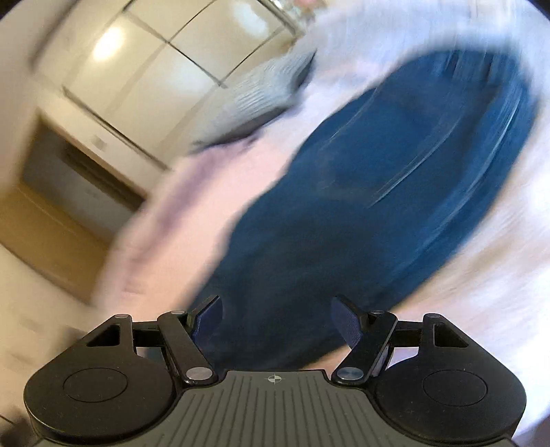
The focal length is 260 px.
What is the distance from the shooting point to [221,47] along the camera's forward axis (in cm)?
148.8

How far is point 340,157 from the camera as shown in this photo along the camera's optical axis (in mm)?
256

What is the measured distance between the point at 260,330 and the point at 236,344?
0.04 m

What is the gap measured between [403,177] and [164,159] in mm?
1970

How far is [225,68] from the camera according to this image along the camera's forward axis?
5.206 ft

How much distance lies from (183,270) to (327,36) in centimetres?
81.6

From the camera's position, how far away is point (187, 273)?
0.52m

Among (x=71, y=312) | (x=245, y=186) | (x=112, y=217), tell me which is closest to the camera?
(x=245, y=186)

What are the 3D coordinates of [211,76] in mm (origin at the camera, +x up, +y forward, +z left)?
(1212, 1595, 481)

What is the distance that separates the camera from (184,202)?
2.319ft

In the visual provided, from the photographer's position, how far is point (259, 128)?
0.61 meters

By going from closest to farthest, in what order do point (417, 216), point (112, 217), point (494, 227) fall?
1. point (494, 227)
2. point (417, 216)
3. point (112, 217)

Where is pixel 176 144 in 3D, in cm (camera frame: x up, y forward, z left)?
(72.3, 177.9, 77.5)

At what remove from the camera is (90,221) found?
2.42 meters

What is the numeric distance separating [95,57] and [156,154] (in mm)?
1070

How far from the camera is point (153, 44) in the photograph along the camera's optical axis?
1.32 meters

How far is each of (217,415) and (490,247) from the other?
7.18 inches

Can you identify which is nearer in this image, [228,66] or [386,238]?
[386,238]

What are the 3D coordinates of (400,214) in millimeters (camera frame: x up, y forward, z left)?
(18, 185, -99)

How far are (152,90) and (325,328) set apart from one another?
6.594 feet

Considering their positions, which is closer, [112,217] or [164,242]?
[164,242]

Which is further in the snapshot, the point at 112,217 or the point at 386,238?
the point at 112,217

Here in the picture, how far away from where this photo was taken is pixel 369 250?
0.641 ft
